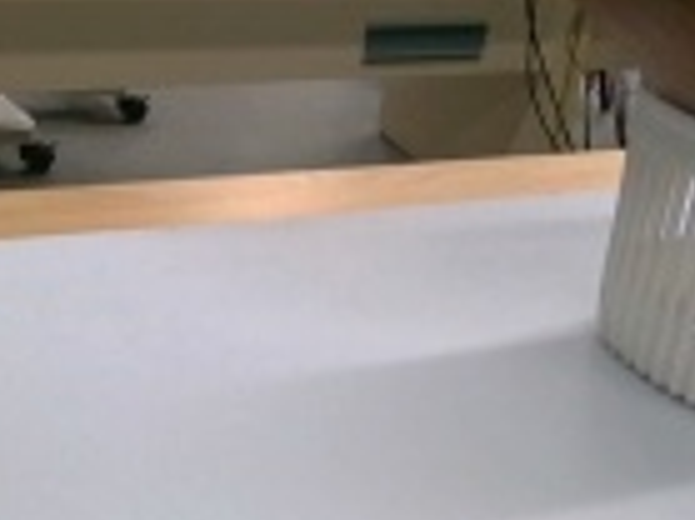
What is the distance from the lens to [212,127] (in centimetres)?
228.6

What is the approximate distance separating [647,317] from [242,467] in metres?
0.158

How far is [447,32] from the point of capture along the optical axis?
171.5 cm

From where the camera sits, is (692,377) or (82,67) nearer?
(692,377)

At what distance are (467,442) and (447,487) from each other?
0.027m

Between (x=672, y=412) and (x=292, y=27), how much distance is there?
1.290m

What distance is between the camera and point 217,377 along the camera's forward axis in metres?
0.377

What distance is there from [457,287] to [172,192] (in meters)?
0.175

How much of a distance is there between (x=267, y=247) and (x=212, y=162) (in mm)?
1684

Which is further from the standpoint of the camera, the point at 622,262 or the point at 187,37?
the point at 187,37

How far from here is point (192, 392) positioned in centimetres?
36.6

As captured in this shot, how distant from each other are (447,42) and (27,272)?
1.372m

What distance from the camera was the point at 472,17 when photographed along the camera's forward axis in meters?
1.715

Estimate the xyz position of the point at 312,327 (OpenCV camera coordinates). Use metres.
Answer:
(-0.014, 0.026, 0.416)

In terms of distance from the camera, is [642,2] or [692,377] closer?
[642,2]

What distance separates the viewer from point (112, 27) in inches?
58.59

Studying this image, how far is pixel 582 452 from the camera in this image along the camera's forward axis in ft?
1.198

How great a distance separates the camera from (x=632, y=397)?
39.9cm

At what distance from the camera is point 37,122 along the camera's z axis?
7.194 feet

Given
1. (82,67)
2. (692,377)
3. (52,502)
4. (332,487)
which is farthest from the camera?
(82,67)

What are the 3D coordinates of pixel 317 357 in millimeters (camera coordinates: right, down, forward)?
(-12, 36, 397)

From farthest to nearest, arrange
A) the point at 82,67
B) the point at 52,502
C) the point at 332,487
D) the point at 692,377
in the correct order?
the point at 82,67, the point at 692,377, the point at 332,487, the point at 52,502

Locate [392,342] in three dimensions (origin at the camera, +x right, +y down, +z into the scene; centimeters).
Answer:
(1.6, 3.1, 41.3)
